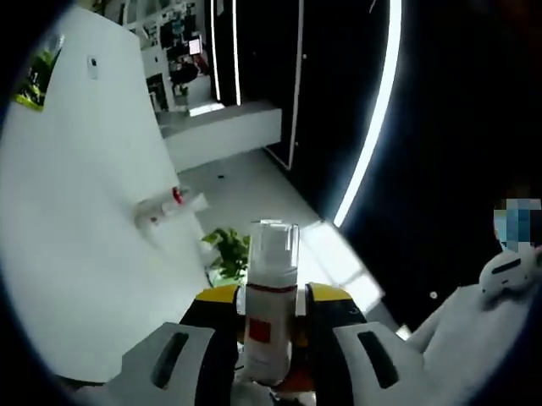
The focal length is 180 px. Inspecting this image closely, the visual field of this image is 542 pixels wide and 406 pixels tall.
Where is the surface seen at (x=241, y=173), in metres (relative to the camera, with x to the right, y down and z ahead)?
(-0.677, -0.613, 3.713)

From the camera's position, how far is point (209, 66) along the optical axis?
404.9 cm

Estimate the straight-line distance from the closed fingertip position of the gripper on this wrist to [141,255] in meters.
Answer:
0.35

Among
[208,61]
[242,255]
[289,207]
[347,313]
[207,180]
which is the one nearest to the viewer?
[347,313]

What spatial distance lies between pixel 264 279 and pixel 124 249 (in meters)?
0.32

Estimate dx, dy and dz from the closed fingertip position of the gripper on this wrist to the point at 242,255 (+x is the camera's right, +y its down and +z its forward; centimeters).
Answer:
(-20.6, 30.3, 102.7)

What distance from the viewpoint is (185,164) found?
2806mm

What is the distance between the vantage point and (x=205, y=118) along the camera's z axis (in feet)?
8.65

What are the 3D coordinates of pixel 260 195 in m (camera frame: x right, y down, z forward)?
(-0.254, -0.134, 3.370)

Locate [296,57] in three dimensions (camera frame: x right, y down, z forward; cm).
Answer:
(35.8, -227.2, 211.9)

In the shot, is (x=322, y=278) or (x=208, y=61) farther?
(x=208, y=61)

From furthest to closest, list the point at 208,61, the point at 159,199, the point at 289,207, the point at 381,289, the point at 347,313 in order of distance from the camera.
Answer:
the point at 208,61 → the point at 289,207 → the point at 381,289 → the point at 159,199 → the point at 347,313

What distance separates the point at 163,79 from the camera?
5.043ft

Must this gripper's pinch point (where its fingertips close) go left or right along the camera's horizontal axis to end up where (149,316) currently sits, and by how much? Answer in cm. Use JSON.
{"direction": "left", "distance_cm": 22.8}

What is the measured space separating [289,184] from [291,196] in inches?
12.59

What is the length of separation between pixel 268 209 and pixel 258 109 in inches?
71.92

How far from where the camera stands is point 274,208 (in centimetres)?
319.9

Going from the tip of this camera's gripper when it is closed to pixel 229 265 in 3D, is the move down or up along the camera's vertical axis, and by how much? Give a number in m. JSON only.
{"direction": "down", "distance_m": 0.341}

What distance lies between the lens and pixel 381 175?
6.677 ft

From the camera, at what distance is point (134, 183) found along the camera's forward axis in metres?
0.39

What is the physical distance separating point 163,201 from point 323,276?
8.283 feet

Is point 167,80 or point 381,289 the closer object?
point 167,80

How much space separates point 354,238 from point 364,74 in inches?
102.49

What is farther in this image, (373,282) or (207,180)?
(207,180)

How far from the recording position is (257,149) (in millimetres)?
4377

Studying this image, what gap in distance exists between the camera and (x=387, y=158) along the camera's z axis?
1859 millimetres

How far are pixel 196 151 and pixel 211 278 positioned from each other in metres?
2.41
